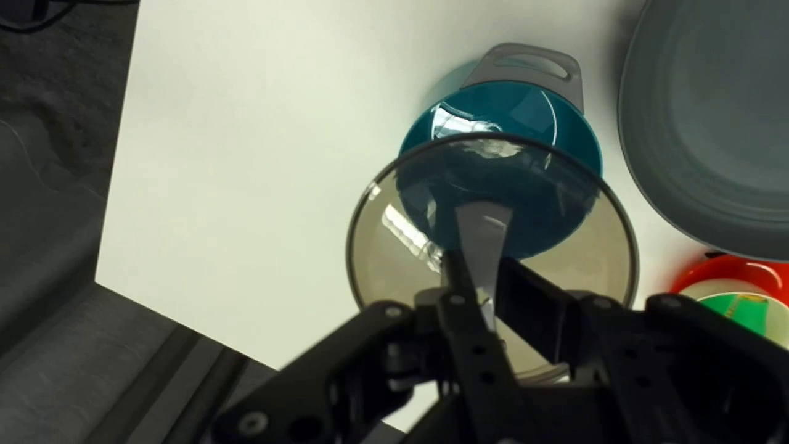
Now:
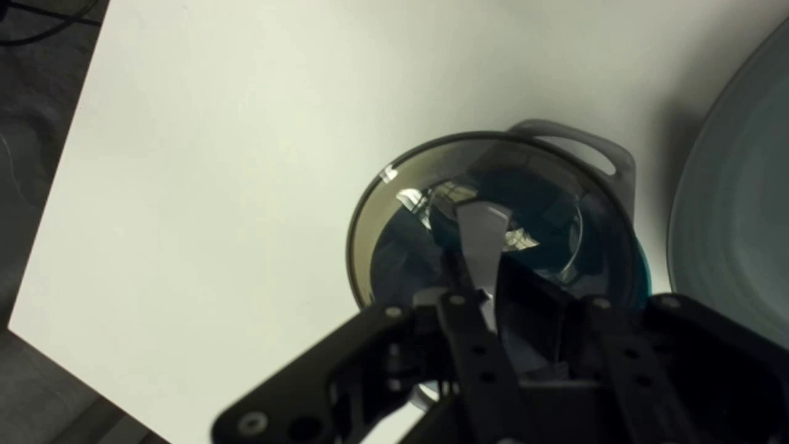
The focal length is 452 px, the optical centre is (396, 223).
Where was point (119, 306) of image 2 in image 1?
[187, 249]
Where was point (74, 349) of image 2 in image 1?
[156, 291]
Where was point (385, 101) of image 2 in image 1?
[384, 42]
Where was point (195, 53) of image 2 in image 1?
[220, 24]
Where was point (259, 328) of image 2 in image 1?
[307, 248]
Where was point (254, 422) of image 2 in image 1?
on the gripper
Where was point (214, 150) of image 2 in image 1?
[248, 105]
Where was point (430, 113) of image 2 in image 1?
[423, 47]
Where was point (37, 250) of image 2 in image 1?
[111, 213]
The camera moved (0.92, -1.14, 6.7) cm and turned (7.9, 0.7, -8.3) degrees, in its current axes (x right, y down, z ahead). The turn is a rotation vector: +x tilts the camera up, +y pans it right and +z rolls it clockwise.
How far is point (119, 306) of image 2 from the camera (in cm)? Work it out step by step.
Same point in image 1: (187, 249)
Lens distortion: small
Without the rotation = (187, 249) rotated by (-7.9, -0.7, 8.3) degrees = (171, 281)
Parallax in x = 171 - 119 = 52 px
Pixels from centre = 171 - 396 = -225 px
Depth = (focal length * move right - pixels from centre * move ahead) / parallax = (452 * 0.92 - (-225) * 6.7) / 52 = (415.84 - (-1507.5)) / 52 = 1923.34 / 52 = 37.0 cm
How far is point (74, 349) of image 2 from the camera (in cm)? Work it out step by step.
Same point in image 1: (156, 291)
Lens distortion: small
Without the rotation = (156, 291) rotated by (-7.9, -0.7, 8.3) degrees = (130, 319)
Parallax in x = 130 - 74 = 56 px
Pixels from centre = 130 - 396 = -266 px
Depth = (focal length * move right - pixels from centre * move ahead) / parallax = (452 * 0.92 - (-266) * 6.7) / 56 = (415.84 - (-1782.2)) / 56 = 2198.04 / 56 = 39.3 cm
